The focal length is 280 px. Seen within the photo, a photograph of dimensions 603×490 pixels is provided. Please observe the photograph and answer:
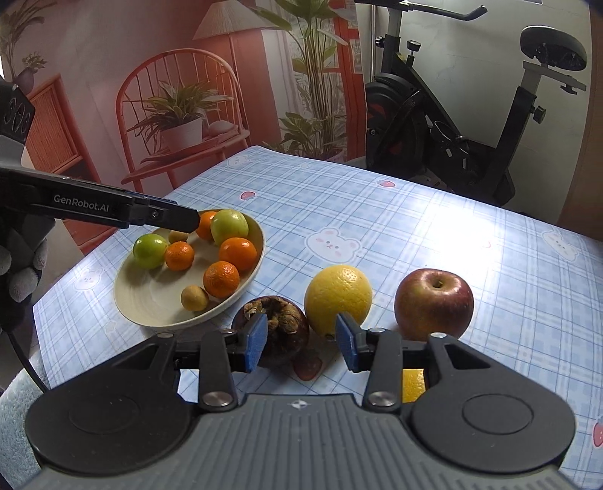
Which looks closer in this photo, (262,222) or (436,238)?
(436,238)

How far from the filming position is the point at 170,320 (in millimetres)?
285

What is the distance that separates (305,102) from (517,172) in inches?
37.09

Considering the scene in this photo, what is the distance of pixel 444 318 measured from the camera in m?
0.192

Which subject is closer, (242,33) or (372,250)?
(372,250)

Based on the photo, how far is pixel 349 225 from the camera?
37.5 centimetres

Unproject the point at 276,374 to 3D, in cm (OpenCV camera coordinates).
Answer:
(-1.7, 10.4, 22.6)

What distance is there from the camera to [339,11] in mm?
810

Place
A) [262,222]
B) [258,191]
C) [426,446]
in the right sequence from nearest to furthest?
[426,446], [262,222], [258,191]

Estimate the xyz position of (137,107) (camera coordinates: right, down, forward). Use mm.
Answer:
(-511, -456, 738)

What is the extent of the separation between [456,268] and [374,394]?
282 millimetres

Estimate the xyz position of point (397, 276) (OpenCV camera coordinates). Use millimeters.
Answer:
(108, 28, 296)

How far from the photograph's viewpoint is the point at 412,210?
388 millimetres

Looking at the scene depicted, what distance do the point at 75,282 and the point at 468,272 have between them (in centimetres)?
57.5

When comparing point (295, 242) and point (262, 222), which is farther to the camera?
point (262, 222)

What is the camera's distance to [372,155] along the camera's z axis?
4.333 feet

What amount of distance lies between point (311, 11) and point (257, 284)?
3.364 feet

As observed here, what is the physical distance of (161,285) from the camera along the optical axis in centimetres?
33.2

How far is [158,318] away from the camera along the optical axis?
287 mm

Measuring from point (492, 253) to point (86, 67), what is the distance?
42.89 inches

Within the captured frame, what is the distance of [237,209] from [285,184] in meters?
0.099

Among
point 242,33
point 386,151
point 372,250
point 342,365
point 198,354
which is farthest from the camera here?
point 386,151

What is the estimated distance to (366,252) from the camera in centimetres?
33.2
